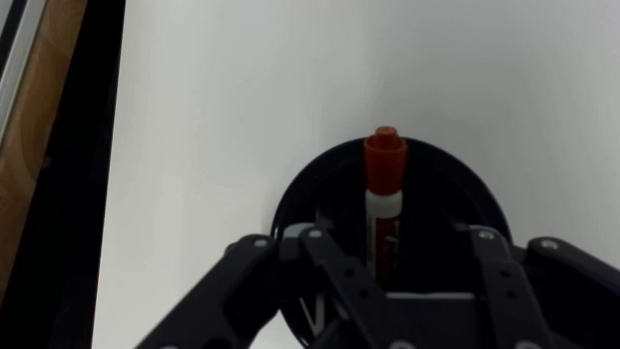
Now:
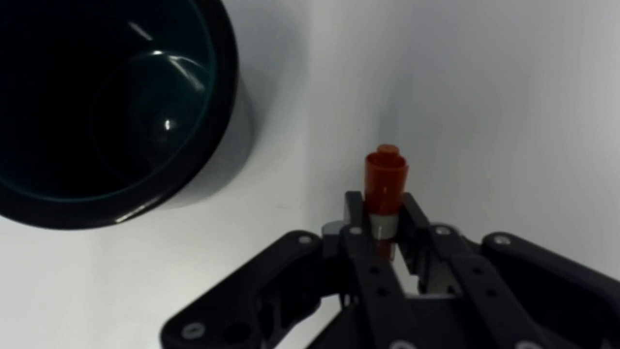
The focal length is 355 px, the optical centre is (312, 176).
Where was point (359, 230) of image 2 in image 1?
on the gripper
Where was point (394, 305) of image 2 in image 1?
on the gripper
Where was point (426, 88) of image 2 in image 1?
[605, 192]
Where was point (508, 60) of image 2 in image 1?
out of view
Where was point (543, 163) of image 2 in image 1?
out of view
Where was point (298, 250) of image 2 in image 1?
on the gripper
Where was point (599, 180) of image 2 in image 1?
out of view
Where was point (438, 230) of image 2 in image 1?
on the gripper
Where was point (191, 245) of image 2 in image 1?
out of view
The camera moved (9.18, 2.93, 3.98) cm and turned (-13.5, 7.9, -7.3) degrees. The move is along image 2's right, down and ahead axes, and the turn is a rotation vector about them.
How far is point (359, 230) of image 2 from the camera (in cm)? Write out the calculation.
Match in image 1: it moves with the camera, so can't triangulate
Depth by eye ≈ 12.6 cm
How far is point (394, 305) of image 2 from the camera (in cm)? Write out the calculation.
Match in image 1: it moves with the camera, so can't triangulate
Depth by eye ≈ 8.2 cm
